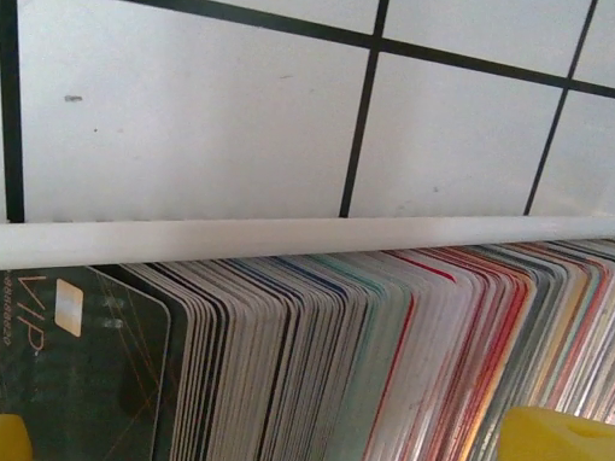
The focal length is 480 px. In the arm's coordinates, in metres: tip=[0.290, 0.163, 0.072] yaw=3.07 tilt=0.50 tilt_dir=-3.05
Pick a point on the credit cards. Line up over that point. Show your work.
Credit cards: pixel (346, 387)
Spot straight below the gripper: (251, 425)
Offset right in the image ≈ 0.024 m
Offset up in the image ≈ 0.001 m
Image right, in the arm's axes = (cos(yaw), sin(yaw)) = (cos(3.07), sin(3.07)) = (-0.997, 0.072)
Image up, in the arm's axes = (-sin(yaw), cos(yaw)) = (-0.072, -0.997)
Move = offset right · image right + offset up · image up = 0.024 · (-0.997, 0.072) + 0.001 · (-0.072, -0.997) = (-0.024, 0.001) m
New position = tip + move = (0.290, 0.163) + (-0.024, 0.001) = (0.266, 0.164) m
Distance to move = √((-0.024)² + 0.001²) = 0.024 m
Lined up already (within 0.02 m)? 0.024 ≥ 0.02, so no
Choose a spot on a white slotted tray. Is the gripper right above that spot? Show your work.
White slotted tray: pixel (227, 240)
Spot straight below the gripper: (251, 425)
Offset right in the image ≈ 0.004 m
Offset up in the image ≈ 0.034 m
Image right, in the arm's axes = (cos(yaw), sin(yaw)) = (cos(3.07), sin(3.07)) = (-0.997, 0.072)
Image up, in the arm's axes = (-sin(yaw), cos(yaw)) = (-0.072, -0.997)
Move = offset right · image right + offset up · image up = 0.004 · (-0.997, 0.072) + 0.034 · (-0.072, -0.997) = (-0.006, -0.034) m
New position = tip + move = (0.290, 0.163) + (-0.006, -0.034) = (0.284, 0.129) m
Distance to move = √((-0.006)² + (-0.034)²) = 0.035 m
Lined up (within 0.02 m)? 0.035 ≥ 0.02, so no
